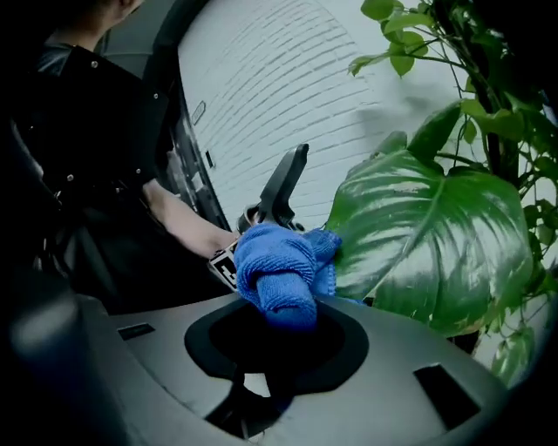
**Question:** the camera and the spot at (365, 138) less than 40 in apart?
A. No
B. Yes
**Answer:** B

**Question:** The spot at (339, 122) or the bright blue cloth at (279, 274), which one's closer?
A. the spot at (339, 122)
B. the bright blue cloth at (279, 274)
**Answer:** B

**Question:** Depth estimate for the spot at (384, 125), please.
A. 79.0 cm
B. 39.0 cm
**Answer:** B

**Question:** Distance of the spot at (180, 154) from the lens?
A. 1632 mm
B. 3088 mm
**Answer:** A

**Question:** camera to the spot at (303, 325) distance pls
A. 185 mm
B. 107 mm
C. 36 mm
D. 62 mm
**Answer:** D

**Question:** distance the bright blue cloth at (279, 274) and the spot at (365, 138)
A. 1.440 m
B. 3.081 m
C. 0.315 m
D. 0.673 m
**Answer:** D

